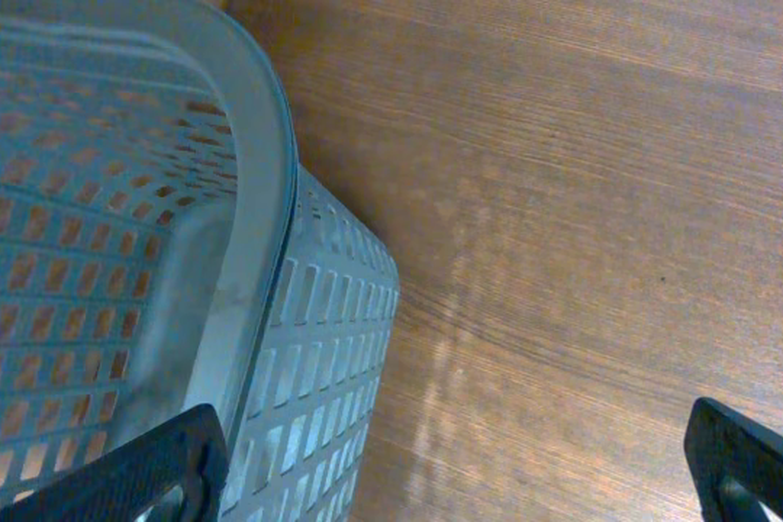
Fingertips to the grey perforated plastic basket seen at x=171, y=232: how far? [cm] Use a full sentence. The distance separating the grey perforated plastic basket from the fingertips is 44.1 cm.
